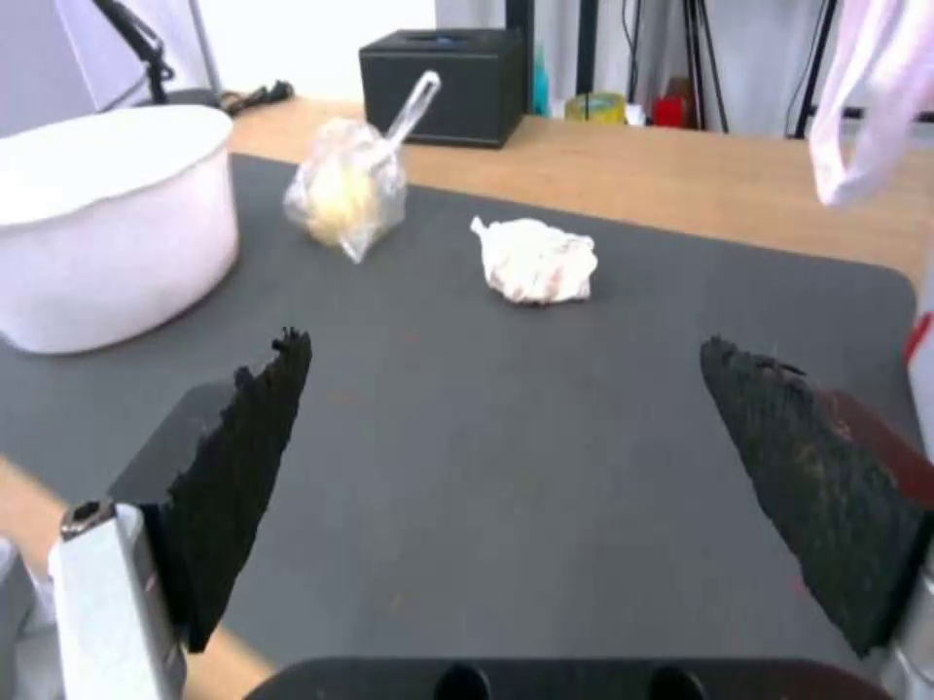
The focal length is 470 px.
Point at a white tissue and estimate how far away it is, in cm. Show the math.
Position in the image: (536, 263)
Endpoints: (482, 259), (596, 263)
Span in pixels = √((596 - 482)² + (263 - 259)²) = 114 px
Physical span ≈ 8.9 cm
Distance from the camera = focal length · physical span / span in pixels = 470 · 8.9 / 114 = 36.7 cm
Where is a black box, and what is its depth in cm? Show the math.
Position in the image: (478, 105)
Endpoints: (364, 88), (525, 88)
Span in pixels = 525 - 364 = 161 px
Physical span ≈ 23.2 cm
Distance from the camera = focal length · physical span / span in pixels = 470 · 23.2 / 161 = 67.7 cm
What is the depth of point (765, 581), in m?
0.22
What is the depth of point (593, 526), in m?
0.25
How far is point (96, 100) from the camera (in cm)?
117.9
